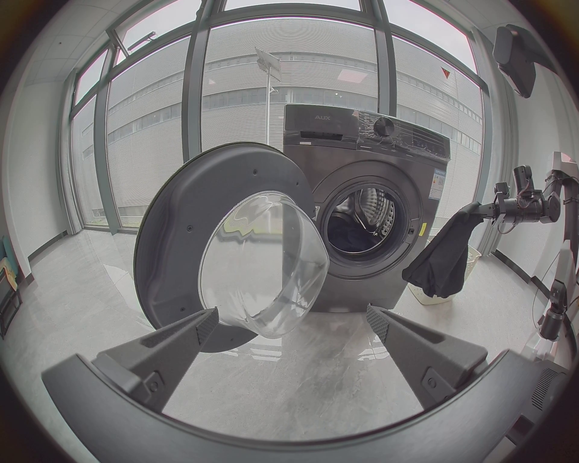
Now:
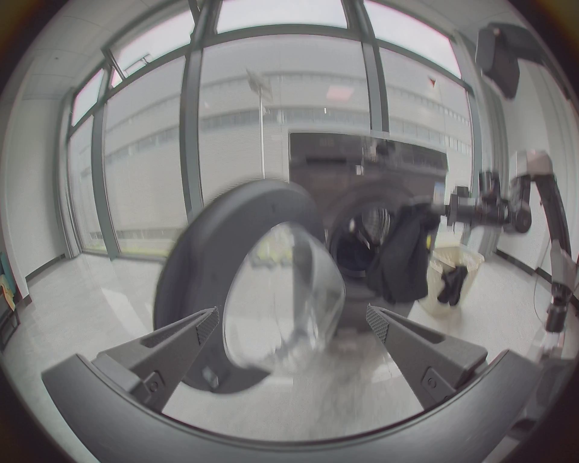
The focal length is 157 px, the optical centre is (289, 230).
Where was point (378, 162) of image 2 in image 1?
[375, 142]
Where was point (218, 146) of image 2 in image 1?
[221, 123]
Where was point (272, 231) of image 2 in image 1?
[255, 197]
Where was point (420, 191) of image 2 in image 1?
[419, 176]
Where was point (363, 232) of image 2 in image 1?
[359, 211]
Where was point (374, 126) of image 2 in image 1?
[382, 110]
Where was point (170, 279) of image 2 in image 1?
[149, 225]
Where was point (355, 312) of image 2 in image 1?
[344, 290]
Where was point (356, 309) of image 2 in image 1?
[345, 287]
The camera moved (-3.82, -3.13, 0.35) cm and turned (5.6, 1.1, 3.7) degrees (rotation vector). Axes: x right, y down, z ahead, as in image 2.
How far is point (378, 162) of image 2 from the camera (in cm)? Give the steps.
In image 1: (375, 142)
Lens distortion: too large to triangulate
Depth by eye ≈ 40.4 cm
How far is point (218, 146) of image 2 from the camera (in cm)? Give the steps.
In image 1: (221, 123)
Lens distortion: too large to triangulate
Depth by eye ≈ 106.9 cm
